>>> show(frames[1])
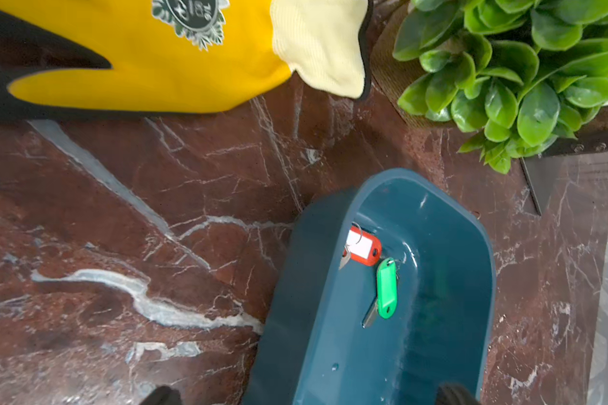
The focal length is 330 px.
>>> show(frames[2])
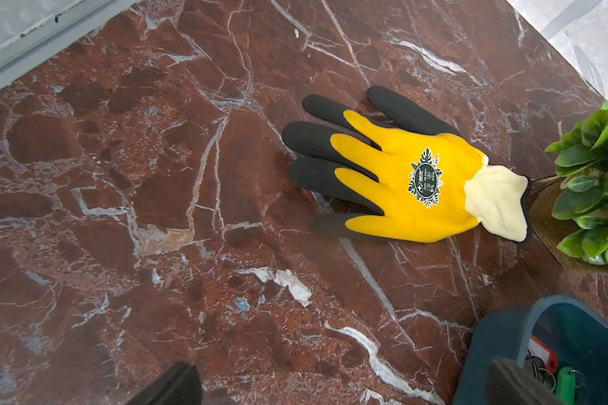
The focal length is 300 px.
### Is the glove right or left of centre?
right

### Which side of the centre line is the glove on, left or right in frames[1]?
left

